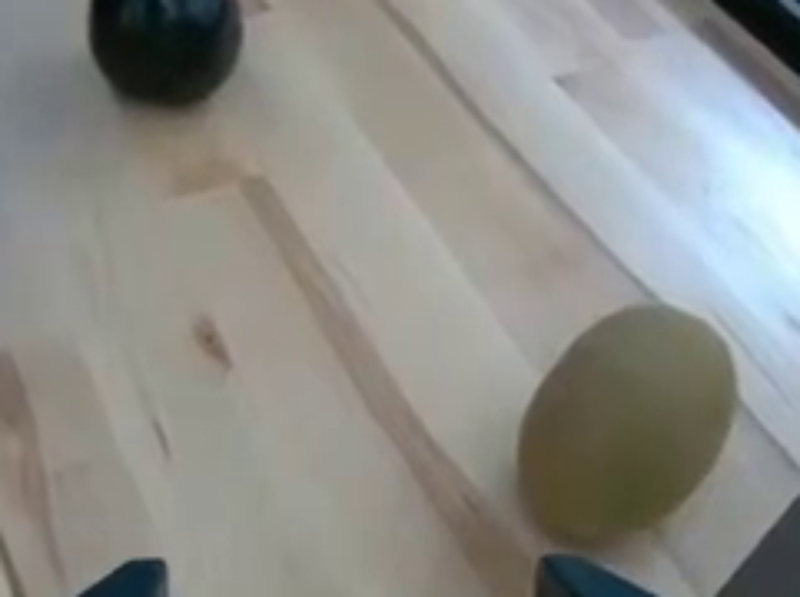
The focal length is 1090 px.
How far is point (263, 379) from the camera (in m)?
0.344
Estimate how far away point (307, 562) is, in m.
0.305
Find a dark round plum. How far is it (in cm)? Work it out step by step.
Pixel: (164, 11)
Edge pixels: (91, 23), (240, 23)
Size in the image = 240 - 91 = 149 px
True size ≈ 5.5 cm
Distance from the camera = focal length × true size / size in the image = 1090 × 5.5 / 149 = 40.2 cm
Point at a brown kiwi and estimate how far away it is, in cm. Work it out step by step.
Pixel: (629, 416)
Edge pixels: (542, 525), (708, 326)
Size in the image = √((708 - 542)² + (525 - 326)²) = 259 px
True size ≈ 7.1 cm
Distance from the camera = focal length × true size / size in the image = 1090 × 7.1 / 259 = 29.9 cm
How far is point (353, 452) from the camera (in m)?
0.328
